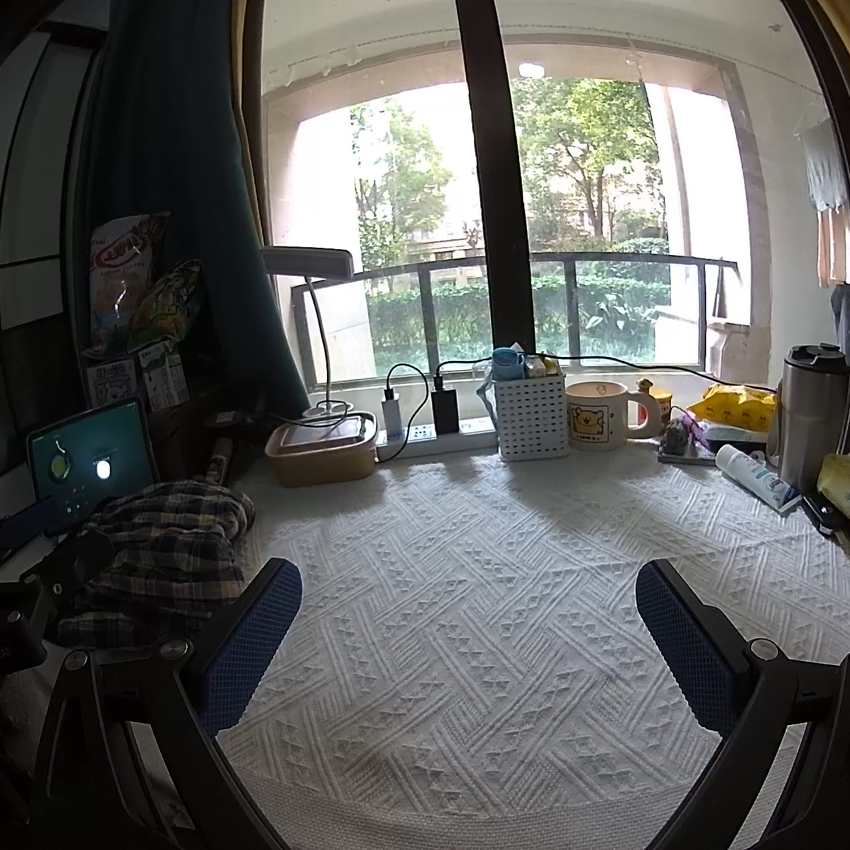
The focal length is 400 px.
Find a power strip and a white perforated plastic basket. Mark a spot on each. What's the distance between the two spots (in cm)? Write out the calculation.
Power strip: pixel (478, 432), depth ≈ 59.7 cm
White perforated plastic basket: pixel (532, 408), depth ≈ 51.5 cm
Gap in the image plane ≈ 7.4 cm
Depth gap = 59.7 − 51.5 = 8.2 cm
Distance = √(gap in the image plane² + depth gap²) = √(7.4² + 8.2²) = 11.0 cm
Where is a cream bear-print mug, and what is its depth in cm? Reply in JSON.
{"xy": [597, 405], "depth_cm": 51.6}
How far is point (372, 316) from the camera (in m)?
2.023
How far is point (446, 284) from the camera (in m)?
1.930
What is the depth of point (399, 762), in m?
0.178
